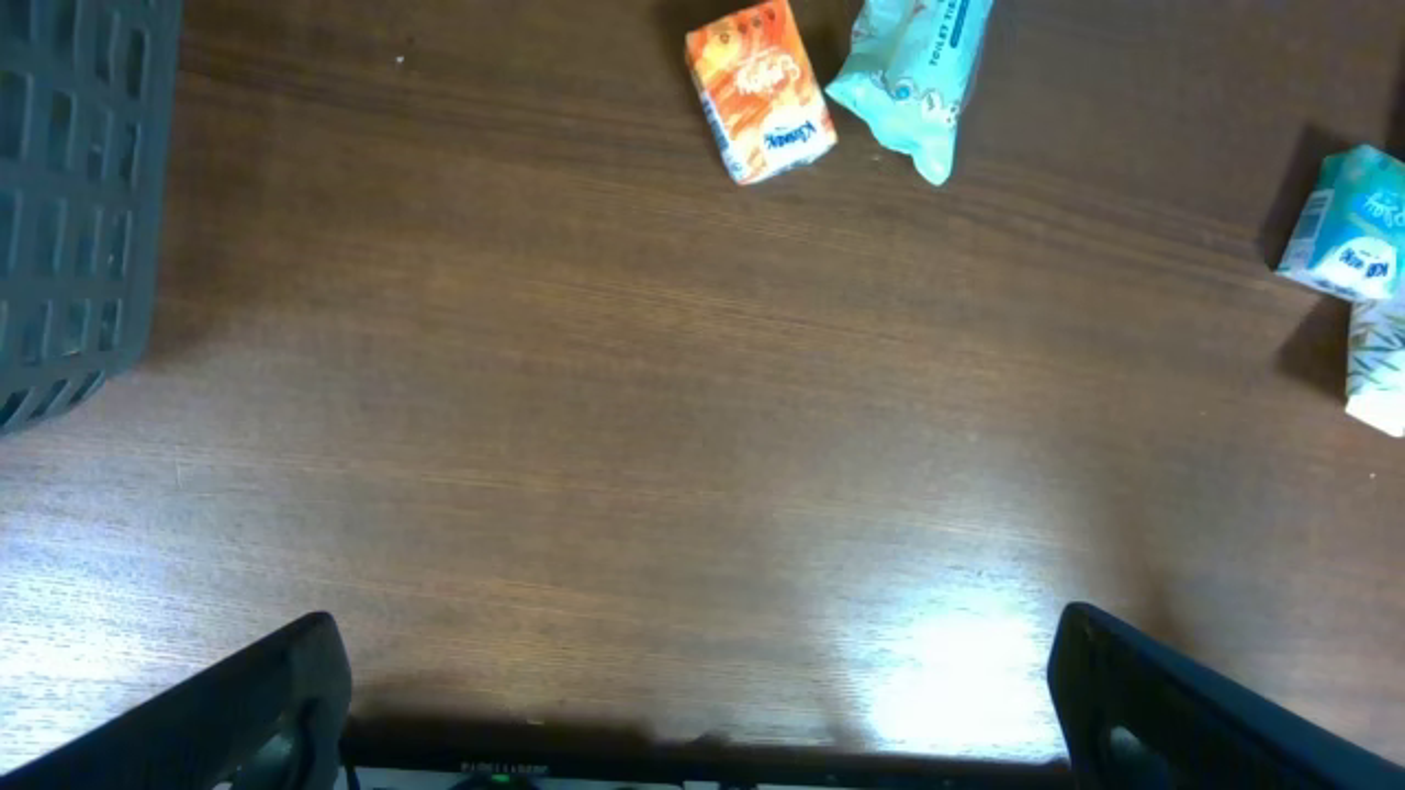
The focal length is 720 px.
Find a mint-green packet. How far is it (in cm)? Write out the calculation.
Location: (905, 77)
Opposite edges: (843, 64), (967, 94)
Size in the image = √((967 - 843)² + (94 - 64)²) = 128 px
Actual size ≈ 6.2 cm
Depth = focal length · actual size / size in the image = 720 · 6.2 / 128 = 34.9 cm
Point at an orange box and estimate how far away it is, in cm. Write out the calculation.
Location: (749, 64)
Opposite edges: (705, 112), (812, 72)
Size in the image = √((812 - 705)² + (112 - 72)²) = 114 px
Actual size ≈ 5.5 cm
Depth = focal length · actual size / size in the image = 720 · 5.5 / 114 = 34.7 cm
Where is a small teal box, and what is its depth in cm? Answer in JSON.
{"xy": [1349, 233], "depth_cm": 39.6}
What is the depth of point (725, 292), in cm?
38.2
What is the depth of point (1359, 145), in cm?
42.9
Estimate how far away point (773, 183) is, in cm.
37.8
